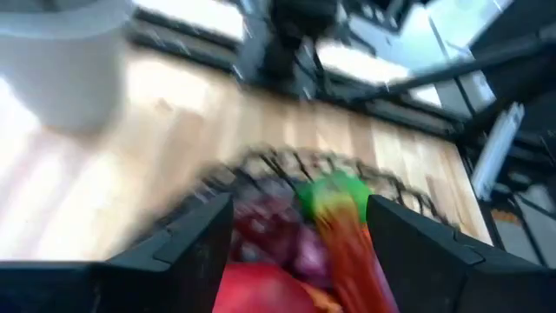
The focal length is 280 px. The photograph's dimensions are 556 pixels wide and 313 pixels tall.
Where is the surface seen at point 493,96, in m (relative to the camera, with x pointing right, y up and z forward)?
(0.354, 0.104, 0.461)

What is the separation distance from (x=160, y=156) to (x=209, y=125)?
75 mm

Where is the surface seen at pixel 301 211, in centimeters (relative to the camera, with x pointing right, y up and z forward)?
(1.7, -4.1, 21.9)

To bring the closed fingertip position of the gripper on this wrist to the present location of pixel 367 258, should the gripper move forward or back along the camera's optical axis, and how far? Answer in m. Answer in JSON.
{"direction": "forward", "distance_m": 0.087}

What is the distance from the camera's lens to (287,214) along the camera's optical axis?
0.212 m

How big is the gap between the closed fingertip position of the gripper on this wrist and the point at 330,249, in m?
0.110

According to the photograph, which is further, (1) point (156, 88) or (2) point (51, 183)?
(1) point (156, 88)

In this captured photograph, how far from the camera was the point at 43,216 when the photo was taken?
251 millimetres

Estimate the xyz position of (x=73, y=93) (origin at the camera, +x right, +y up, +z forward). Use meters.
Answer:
(-0.192, 0.061, 0.259)

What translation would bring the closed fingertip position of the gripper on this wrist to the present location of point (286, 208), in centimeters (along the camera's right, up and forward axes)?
(-0.5, -1.8, 10.5)

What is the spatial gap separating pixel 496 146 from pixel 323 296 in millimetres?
433

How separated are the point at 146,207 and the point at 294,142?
0.204 metres

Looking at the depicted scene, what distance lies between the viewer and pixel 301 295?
0.472ft

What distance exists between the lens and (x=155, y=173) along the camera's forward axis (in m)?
0.306

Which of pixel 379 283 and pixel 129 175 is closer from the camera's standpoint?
pixel 379 283

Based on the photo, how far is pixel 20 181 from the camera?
260 millimetres

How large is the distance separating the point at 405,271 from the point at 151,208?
0.264 meters

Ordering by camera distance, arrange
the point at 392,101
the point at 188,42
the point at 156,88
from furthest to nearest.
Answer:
the point at 392,101 → the point at 188,42 → the point at 156,88

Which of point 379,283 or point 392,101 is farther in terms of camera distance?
point 392,101

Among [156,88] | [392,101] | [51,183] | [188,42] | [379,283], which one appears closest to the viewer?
[379,283]

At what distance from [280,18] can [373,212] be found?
0.312 meters

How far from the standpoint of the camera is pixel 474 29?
10.437 ft

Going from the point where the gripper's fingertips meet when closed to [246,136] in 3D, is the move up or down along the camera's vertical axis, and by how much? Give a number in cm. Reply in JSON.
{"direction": "up", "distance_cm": 4.9}

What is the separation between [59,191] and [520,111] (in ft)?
2.049

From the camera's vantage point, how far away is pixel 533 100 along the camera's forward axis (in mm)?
427

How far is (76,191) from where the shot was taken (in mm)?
270

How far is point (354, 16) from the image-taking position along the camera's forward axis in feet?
6.246
